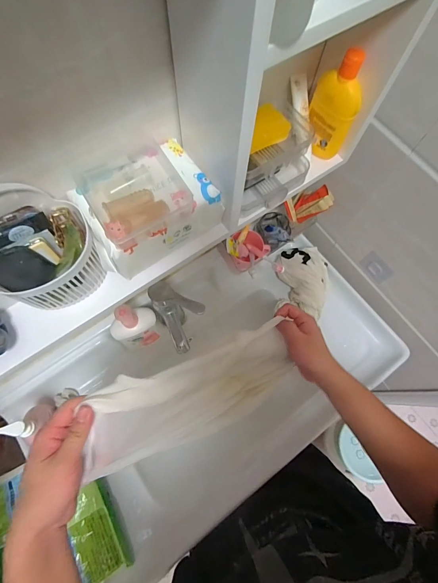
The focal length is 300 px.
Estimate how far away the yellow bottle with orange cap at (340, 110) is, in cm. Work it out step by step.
Edges: (356, 47), (317, 158)
True size ≈ 15.9 cm
Size in the image = sqrt((356 - 317)^2 + (158 - 47)^2) = 118 px
Distance = focal length * true size / size in the image = 300 * 15.9 / 118 = 40.4 cm
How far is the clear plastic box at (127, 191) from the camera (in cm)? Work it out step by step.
Edges: (95, 217), (176, 169)
True size ≈ 10.3 cm
Size in the image = sqrt((176 - 95)^2 + (217 - 169)^2) = 94 px
Distance = focal length * true size / size in the image = 300 * 10.3 / 94 = 32.9 cm
